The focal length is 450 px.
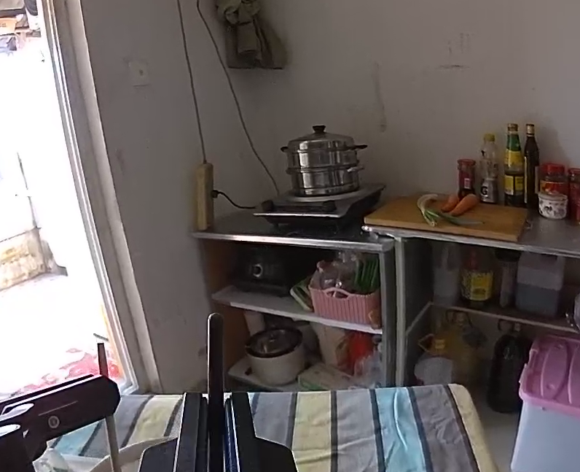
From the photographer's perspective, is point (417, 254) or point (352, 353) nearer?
point (417, 254)

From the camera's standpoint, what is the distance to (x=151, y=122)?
142.4 cm

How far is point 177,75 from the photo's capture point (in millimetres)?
1490

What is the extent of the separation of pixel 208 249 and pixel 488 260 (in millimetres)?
1004

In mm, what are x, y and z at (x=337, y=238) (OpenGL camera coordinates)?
(136, -7, -1274)

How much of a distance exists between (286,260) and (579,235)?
3.253ft

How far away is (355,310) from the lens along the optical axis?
133.3cm

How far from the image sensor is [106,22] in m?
1.255

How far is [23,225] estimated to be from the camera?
294.9 cm

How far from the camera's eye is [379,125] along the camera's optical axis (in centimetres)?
162.3

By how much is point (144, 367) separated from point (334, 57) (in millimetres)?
1375

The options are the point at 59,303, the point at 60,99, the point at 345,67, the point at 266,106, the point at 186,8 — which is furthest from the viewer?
the point at 59,303

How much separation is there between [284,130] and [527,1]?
1102 mm

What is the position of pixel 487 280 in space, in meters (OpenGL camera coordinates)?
(0.662, -0.127, -1.386)

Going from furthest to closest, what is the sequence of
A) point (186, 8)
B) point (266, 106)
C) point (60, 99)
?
point (266, 106), point (186, 8), point (60, 99)

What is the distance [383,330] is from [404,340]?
0.087m

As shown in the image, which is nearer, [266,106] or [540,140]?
[540,140]

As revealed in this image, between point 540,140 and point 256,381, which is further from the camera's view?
point 256,381

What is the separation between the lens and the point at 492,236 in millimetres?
1046

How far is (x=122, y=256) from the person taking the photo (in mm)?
1419

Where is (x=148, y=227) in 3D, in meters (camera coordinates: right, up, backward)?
(-0.469, 0.032, -1.446)

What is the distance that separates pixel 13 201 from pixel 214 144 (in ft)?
6.664

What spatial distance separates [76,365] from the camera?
2.029m
